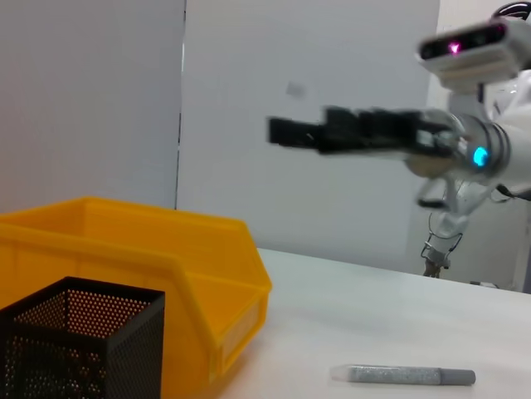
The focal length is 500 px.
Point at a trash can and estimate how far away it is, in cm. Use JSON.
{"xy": [125, 266], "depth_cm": 38.1}
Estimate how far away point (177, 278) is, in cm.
36.8
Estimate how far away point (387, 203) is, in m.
0.812
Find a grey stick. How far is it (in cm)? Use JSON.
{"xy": [406, 376], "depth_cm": 45.0}
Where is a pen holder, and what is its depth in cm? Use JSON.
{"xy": [79, 337], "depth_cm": 26.1}
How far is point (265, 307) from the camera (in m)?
0.481
